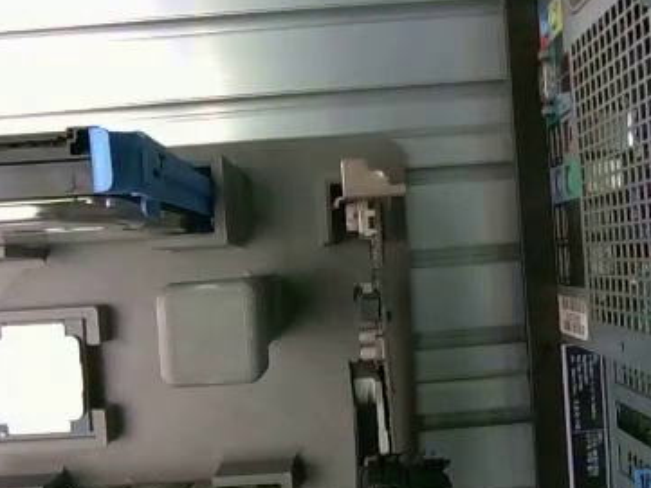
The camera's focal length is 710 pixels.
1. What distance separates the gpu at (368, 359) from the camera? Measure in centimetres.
27.2 centimetres
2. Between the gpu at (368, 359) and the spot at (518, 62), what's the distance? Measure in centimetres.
15.4 centimetres
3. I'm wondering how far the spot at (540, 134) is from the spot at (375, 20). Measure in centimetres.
9.5 centimetres
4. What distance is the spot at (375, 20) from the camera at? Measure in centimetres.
34.2 centimetres
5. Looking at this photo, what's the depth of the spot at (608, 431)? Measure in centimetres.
31.8 centimetres
